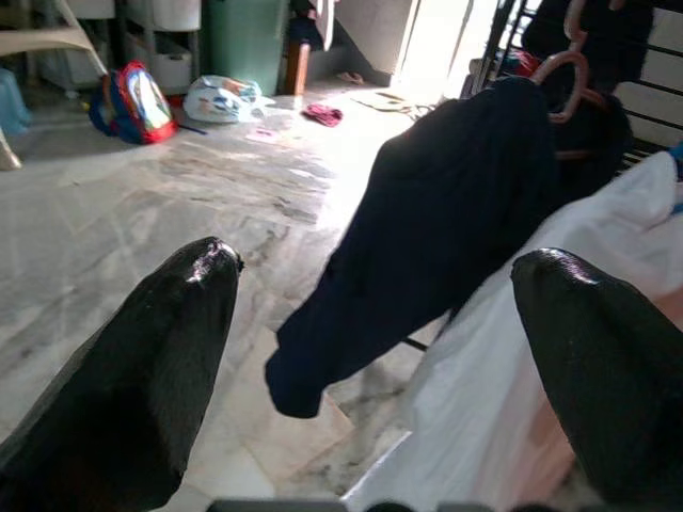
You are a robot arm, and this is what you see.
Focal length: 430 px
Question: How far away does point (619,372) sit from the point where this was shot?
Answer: around 6.9 centimeters

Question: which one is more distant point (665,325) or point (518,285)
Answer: point (518,285)

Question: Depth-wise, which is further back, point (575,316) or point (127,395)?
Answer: point (575,316)

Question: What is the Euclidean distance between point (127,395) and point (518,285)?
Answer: around 8.4 centimeters

